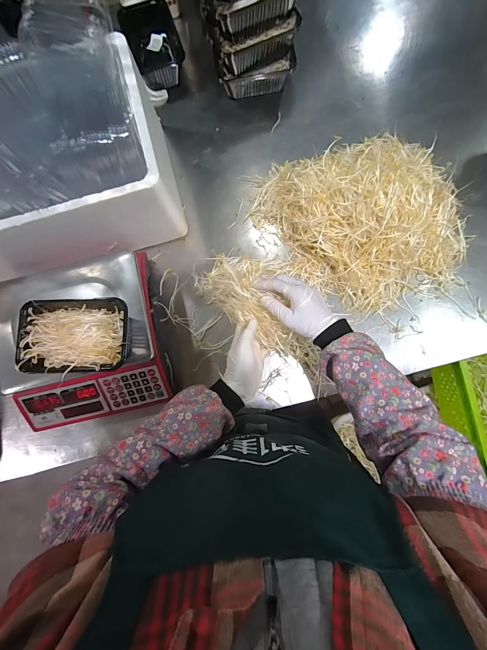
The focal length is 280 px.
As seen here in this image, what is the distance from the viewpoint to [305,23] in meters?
0.72

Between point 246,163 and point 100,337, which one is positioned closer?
point 100,337

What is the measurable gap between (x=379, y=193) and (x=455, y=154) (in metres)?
0.28

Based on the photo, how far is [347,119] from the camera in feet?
2.22

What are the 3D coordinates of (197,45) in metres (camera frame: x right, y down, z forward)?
(-0.129, -0.777, 0.784)

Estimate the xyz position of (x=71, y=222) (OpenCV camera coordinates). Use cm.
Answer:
(-30.3, -18.0, 49.7)

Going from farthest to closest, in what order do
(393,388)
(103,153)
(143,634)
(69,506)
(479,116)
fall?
(479,116) > (103,153) > (393,388) > (69,506) > (143,634)

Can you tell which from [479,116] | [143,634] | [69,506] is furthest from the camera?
[479,116]

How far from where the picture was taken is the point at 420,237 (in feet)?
1.86

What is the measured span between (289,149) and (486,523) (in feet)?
2.39

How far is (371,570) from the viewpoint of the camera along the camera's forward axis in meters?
0.21

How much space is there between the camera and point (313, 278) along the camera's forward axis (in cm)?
62.0

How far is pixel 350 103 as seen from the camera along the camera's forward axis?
2.233 feet

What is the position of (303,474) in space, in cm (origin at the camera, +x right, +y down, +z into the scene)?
(6.4, 15.9, 30.0)

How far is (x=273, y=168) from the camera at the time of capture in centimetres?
63.6

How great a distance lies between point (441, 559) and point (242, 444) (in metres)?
0.21

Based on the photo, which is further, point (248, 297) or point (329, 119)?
point (329, 119)

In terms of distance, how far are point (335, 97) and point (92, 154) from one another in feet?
1.94

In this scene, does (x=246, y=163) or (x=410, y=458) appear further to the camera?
(x=246, y=163)

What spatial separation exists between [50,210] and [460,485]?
2.199ft

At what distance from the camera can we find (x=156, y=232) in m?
0.60

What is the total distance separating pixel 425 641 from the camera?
0.582 ft

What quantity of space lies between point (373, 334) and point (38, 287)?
0.69 m
